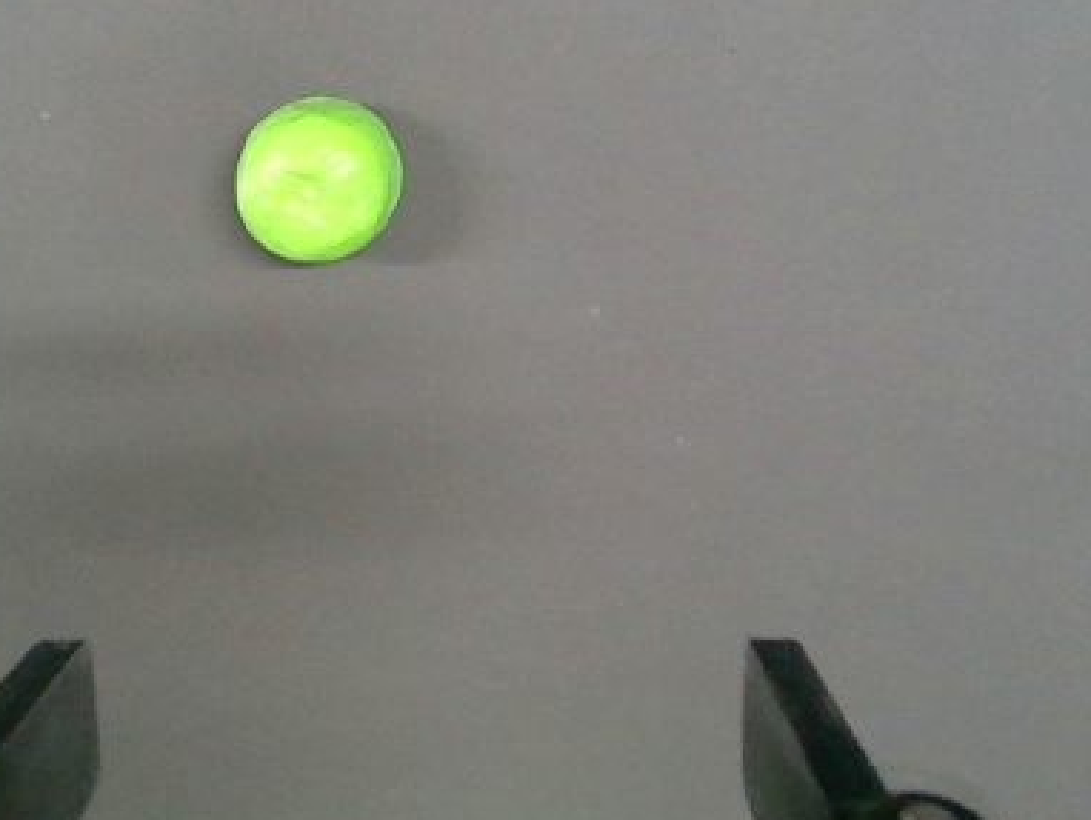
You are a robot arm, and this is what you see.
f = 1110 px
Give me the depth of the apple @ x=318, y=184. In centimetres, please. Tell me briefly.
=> In this image, the depth of the apple @ x=318, y=184 is roughly 49.2 cm.
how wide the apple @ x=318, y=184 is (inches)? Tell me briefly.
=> The span of the apple @ x=318, y=184 from edge to edge is 3.0 in.
